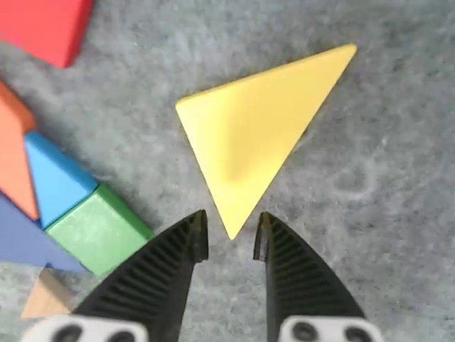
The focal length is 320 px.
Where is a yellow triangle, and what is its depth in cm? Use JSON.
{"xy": [244, 125], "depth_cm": 12.9}
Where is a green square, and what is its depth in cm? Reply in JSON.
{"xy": [102, 231], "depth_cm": 14.8}
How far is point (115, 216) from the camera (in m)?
0.145
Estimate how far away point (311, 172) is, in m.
0.143
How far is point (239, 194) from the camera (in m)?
0.145
